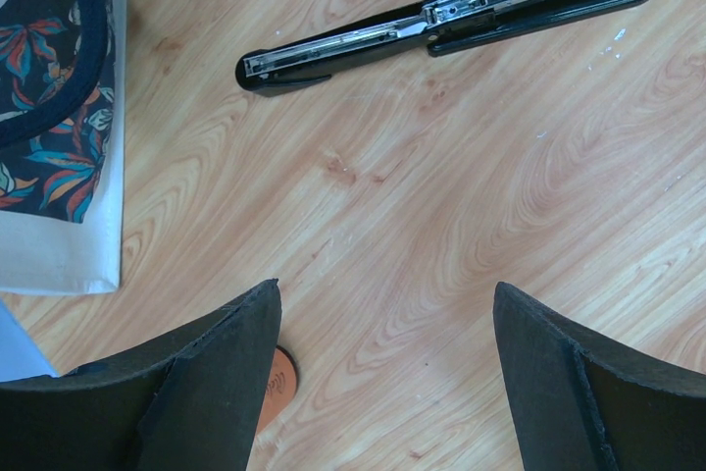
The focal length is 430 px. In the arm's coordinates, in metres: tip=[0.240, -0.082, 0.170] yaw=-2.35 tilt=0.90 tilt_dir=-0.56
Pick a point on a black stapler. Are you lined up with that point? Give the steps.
Black stapler: at (444, 25)
Spot straight below the gripper: (443, 260)
Gap right in the picture ≈ 0.002 m
Gap up in the picture ≈ 0.154 m
Picture right, in the arm's axes = (cos(yaw), sin(yaw)) = (cos(-2.35), sin(-2.35)) = (-0.703, -0.711)
Picture up, in the arm's axes = (-sin(yaw), cos(yaw)) = (0.711, -0.703)
Move = gap right × picture right + gap up × picture up = 0.002 × (-0.703, -0.711) + 0.154 × (0.711, -0.703) = (0.108, -0.110) m
New position = tip + move = (0.240, -0.082) + (0.108, -0.110) = (0.348, -0.192) m
Length of the move = √(0.108² + (-0.110)²) = 0.154 m
Lined up (within 0.02 m)? 0.154 ≥ 0.02, so no
